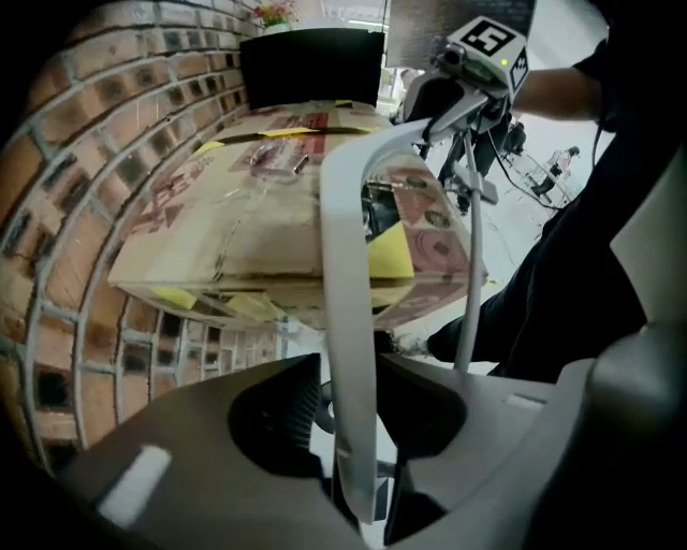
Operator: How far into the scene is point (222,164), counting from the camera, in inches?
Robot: 6.5 in.
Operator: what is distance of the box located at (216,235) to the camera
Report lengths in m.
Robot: 0.105 m.
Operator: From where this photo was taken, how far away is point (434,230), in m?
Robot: 0.109 m.
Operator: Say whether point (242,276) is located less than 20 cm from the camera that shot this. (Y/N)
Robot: Y.
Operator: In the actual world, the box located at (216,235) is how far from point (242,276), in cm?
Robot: 4.9 cm.
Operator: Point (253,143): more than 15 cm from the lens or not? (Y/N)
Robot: Y.
